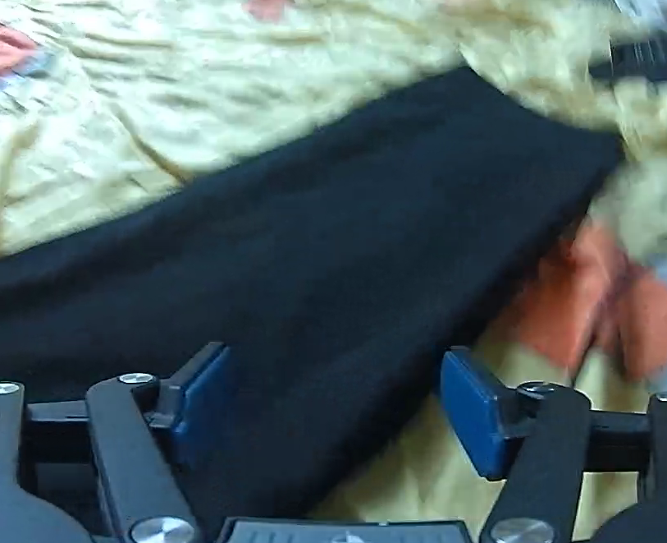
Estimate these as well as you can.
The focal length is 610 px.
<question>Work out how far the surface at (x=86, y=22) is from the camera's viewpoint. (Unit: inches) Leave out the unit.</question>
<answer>19.2</answer>
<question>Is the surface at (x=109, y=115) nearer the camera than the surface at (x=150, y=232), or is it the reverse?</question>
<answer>surface at (x=150, y=232)</answer>
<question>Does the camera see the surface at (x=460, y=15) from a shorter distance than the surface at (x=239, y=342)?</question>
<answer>No</answer>
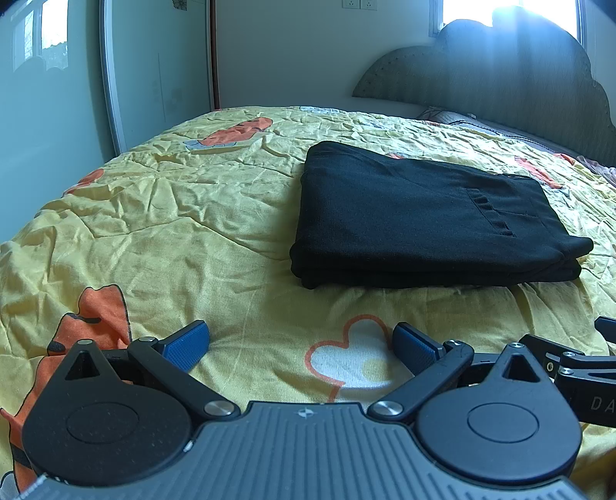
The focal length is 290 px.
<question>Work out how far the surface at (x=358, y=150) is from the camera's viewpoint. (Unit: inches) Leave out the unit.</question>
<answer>11.9</answer>
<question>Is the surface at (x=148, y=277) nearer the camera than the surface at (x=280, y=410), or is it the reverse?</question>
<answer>surface at (x=280, y=410)</answer>
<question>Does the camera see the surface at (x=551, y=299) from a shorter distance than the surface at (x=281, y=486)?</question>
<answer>No</answer>
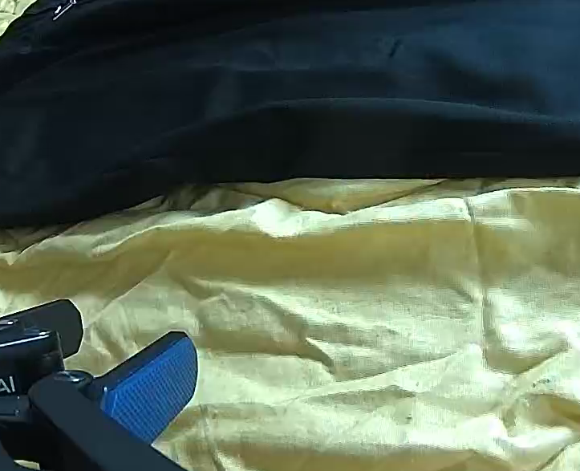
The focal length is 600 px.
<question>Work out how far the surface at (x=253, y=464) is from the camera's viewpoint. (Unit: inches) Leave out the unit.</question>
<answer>7.0</answer>
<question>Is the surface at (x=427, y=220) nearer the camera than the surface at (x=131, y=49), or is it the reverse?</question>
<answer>surface at (x=427, y=220)</answer>
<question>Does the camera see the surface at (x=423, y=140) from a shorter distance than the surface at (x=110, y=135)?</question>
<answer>Yes</answer>
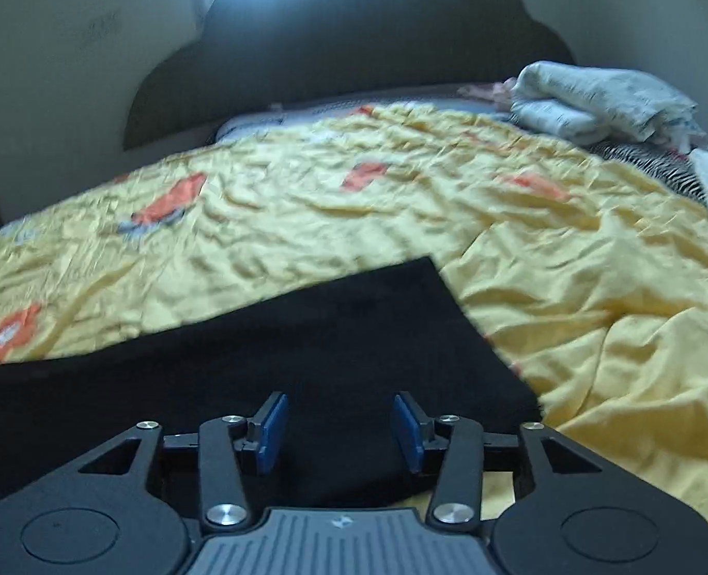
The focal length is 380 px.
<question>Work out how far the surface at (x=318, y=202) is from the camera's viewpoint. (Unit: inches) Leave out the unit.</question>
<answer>15.7</answer>
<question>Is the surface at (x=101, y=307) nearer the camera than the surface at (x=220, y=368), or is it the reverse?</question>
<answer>surface at (x=220, y=368)</answer>
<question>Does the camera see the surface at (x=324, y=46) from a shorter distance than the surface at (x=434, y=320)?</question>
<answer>No</answer>
